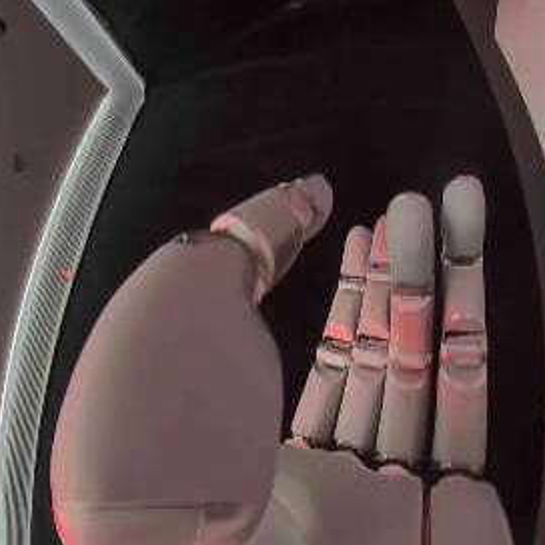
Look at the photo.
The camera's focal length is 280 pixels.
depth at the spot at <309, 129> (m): 0.831
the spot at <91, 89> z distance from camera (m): 1.290
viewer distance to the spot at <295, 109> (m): 0.891
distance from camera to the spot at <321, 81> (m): 0.882
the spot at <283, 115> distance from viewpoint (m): 0.905
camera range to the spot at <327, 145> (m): 0.779
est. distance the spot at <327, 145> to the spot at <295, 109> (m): 0.208
